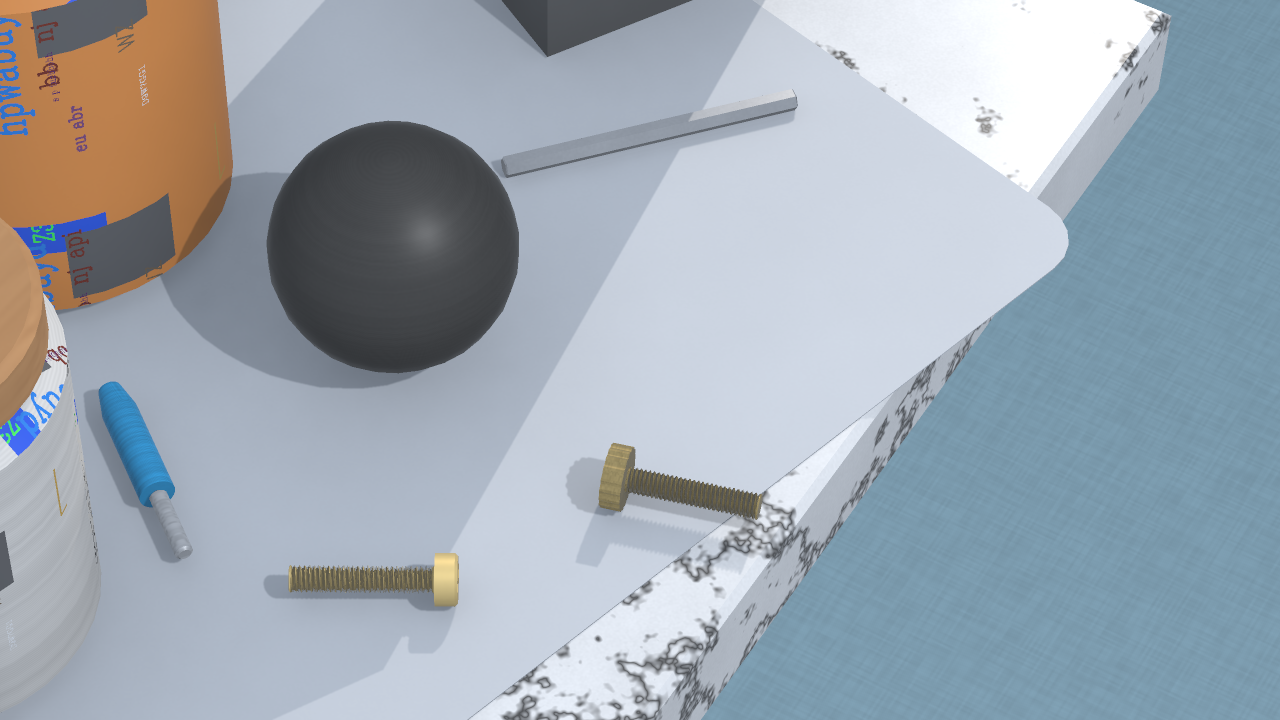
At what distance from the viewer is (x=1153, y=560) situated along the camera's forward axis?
6.213 ft

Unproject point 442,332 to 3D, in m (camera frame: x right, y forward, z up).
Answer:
(-0.043, 0.778, 0.006)

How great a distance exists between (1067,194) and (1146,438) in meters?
1.092

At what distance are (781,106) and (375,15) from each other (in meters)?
0.105

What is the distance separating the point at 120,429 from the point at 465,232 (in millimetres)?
88

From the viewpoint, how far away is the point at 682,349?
2.668 feet

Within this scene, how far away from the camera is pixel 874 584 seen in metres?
1.880

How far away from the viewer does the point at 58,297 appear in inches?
31.75

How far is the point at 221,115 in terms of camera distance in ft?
2.676

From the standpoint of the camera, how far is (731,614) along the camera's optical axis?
76.8 cm

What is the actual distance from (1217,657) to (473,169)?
3.738 feet

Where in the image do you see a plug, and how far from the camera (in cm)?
(142, 462), 77.8 cm

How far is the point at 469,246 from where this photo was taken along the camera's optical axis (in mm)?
773

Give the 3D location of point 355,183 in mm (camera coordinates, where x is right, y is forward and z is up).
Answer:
(-61, 770, 38)

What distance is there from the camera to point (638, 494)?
778mm

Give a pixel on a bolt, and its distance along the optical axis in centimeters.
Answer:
(667,487), 77.5 centimeters

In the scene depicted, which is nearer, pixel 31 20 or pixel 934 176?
pixel 31 20

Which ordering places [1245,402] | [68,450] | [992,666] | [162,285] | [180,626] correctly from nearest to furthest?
[68,450] → [180,626] → [162,285] → [992,666] → [1245,402]

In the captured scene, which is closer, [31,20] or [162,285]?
[31,20]
